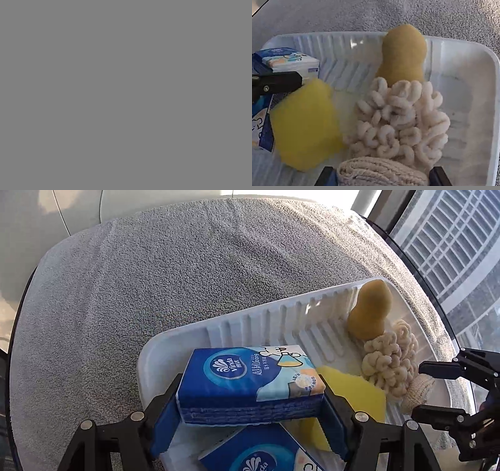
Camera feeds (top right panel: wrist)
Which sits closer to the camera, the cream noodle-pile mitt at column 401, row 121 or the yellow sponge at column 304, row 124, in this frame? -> cream noodle-pile mitt
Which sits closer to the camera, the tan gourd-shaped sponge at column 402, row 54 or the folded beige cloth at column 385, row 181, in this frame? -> folded beige cloth
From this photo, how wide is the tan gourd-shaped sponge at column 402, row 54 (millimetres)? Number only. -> 32
